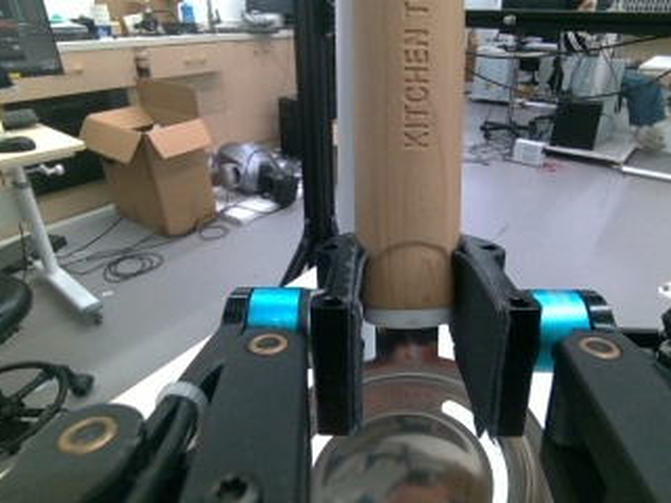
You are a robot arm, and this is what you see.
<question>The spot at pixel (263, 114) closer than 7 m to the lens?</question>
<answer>yes</answer>
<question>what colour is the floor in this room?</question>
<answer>the floor is grey.</answer>
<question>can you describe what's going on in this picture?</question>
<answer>a black gripper with shiny blue parts is holding a wooden handle above a round, shiny metal object. behind it is a cluttered lab or workshop with desks, drawers, an open box and loose cables on the floor.</answer>
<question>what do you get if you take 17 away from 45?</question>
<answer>taking 17 away from 45 leaves 28.</answer>
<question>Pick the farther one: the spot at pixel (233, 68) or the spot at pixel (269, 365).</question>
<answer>the spot at pixel (233, 68)</answer>
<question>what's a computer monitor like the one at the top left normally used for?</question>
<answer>it's normally used for showing what a computer is doing, like text, images and programs.</answer>
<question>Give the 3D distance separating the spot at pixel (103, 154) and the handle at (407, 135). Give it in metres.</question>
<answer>2.28 m</answer>
